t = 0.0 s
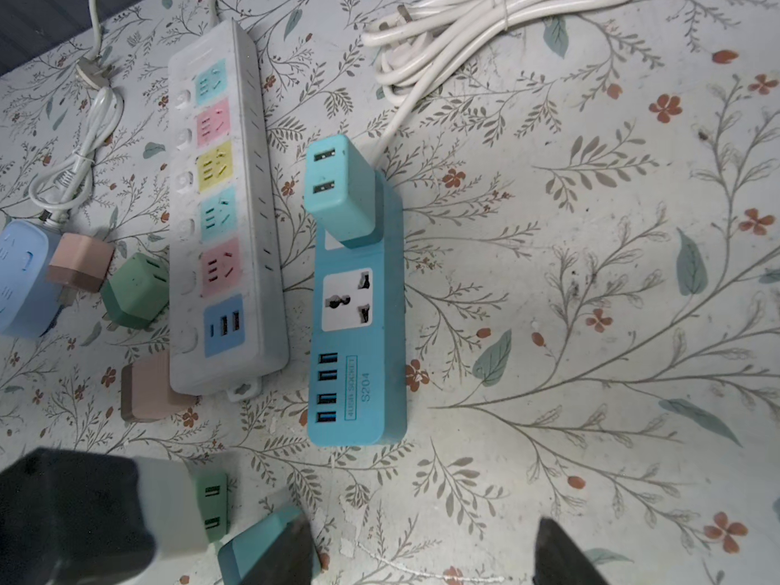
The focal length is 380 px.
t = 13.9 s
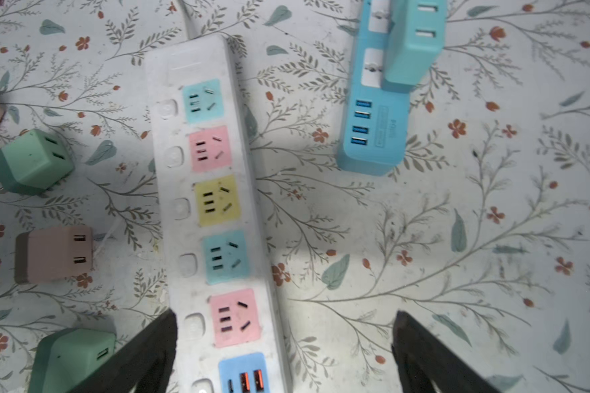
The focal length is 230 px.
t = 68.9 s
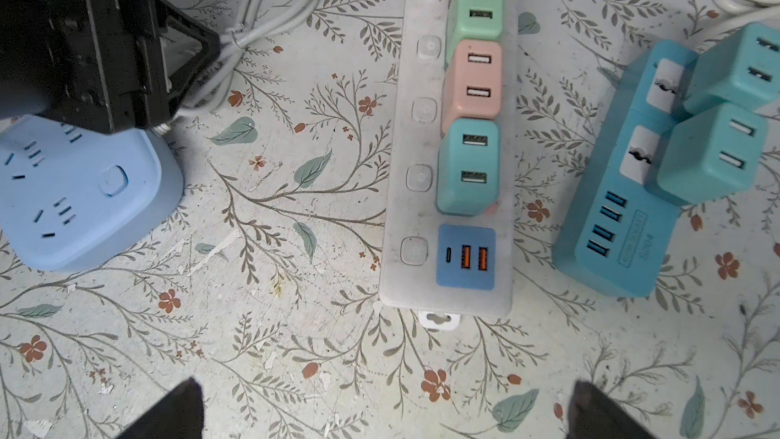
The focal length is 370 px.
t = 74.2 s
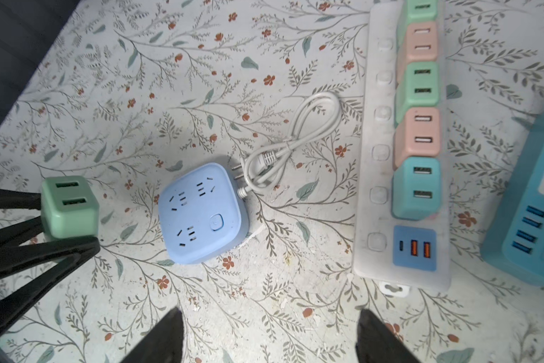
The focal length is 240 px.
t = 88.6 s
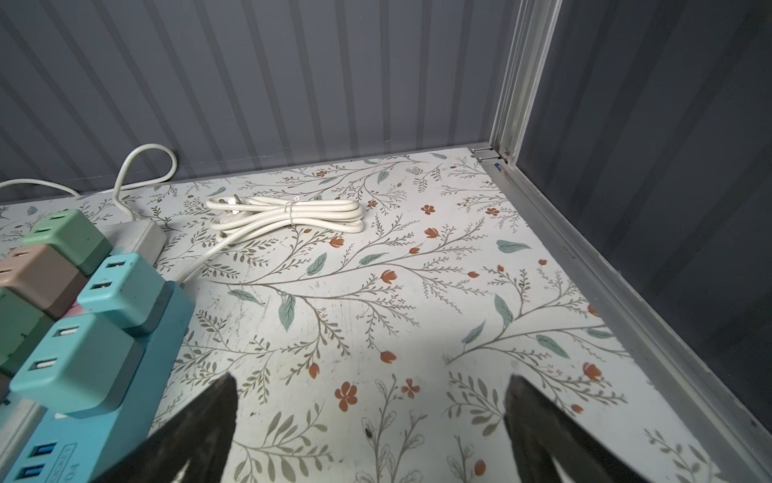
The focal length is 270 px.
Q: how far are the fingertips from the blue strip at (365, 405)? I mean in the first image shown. 115 mm
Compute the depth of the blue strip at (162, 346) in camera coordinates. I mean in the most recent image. 210 mm
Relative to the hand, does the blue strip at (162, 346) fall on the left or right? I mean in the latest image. left
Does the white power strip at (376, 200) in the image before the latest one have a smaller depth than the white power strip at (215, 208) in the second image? no
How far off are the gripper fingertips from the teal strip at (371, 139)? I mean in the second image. 147 mm
